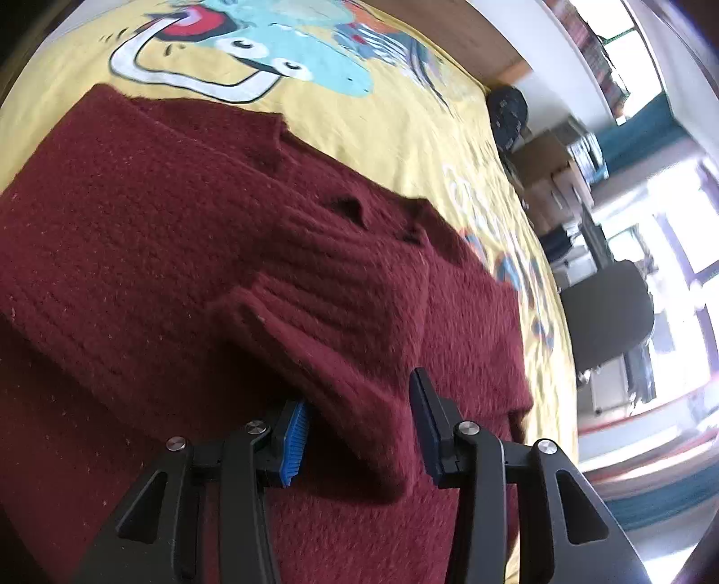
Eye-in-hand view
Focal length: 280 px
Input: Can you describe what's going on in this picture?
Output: A dark gripper with two fingers is held over a maroon garment spread out on yellow fabric printed with cartoon figures. Part of the garment is folded over on itself. In the background is a bright room with a grey chair and windows.
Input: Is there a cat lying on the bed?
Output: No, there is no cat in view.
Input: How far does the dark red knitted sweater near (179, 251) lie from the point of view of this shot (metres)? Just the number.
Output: 0.128
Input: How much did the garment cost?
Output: I can't tell from the photo.
